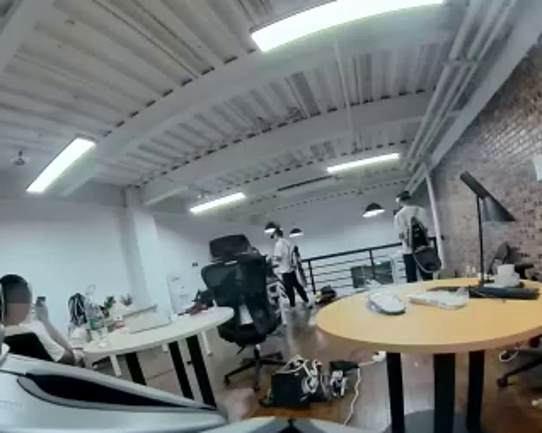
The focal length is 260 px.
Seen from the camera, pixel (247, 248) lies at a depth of 200 centimetres.
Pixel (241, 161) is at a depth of 425 centimetres.
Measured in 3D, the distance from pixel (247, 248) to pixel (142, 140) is 204 centimetres.
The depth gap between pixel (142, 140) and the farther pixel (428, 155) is 189 centimetres.
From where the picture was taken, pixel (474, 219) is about 319 centimetres away.
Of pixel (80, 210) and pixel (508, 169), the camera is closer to pixel (508, 169).
